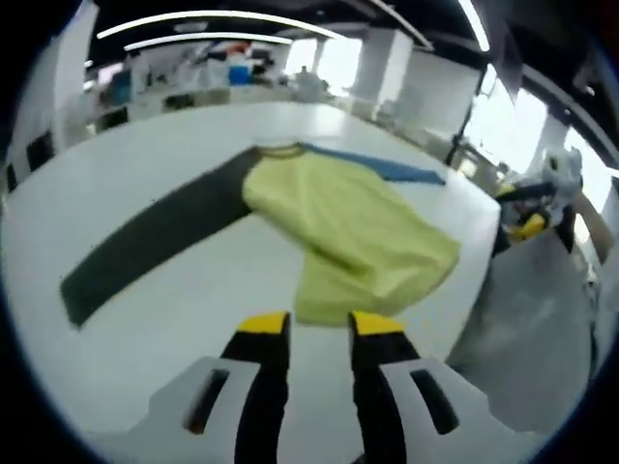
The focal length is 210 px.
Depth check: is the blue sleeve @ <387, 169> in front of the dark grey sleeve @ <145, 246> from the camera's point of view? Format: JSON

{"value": false}

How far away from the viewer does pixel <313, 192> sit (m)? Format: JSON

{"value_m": 0.347}

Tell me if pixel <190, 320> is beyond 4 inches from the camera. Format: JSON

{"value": true}

